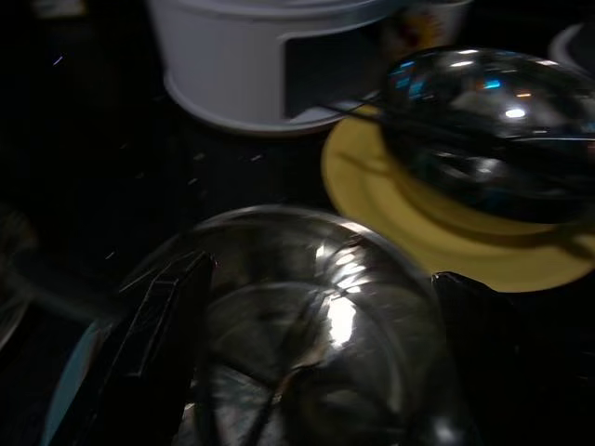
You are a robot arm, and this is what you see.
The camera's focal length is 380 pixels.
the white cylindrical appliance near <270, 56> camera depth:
0.29 metres
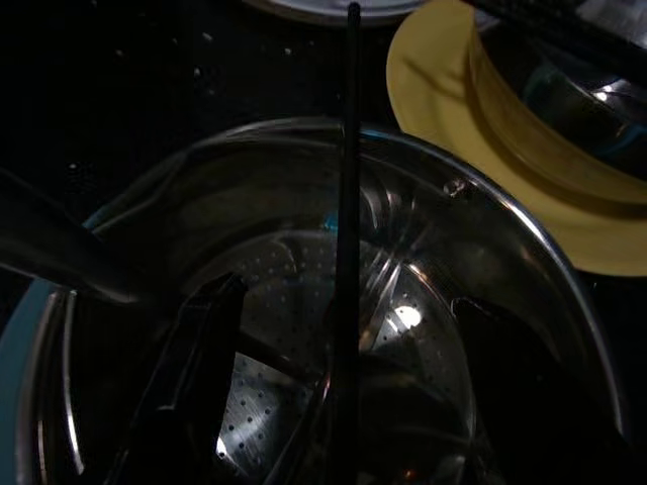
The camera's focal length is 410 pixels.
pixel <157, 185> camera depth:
0.12 metres
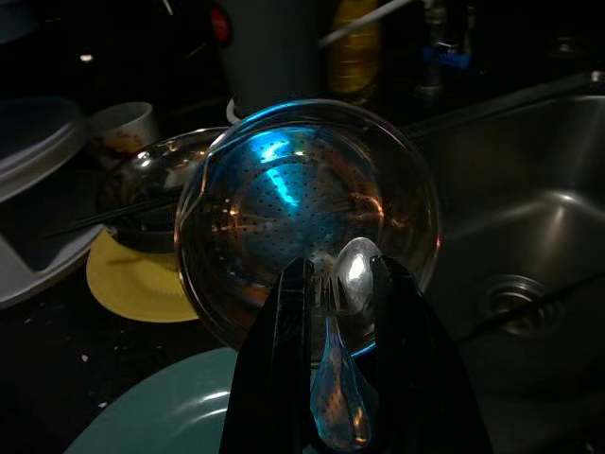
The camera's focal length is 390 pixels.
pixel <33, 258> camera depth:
0.34 metres
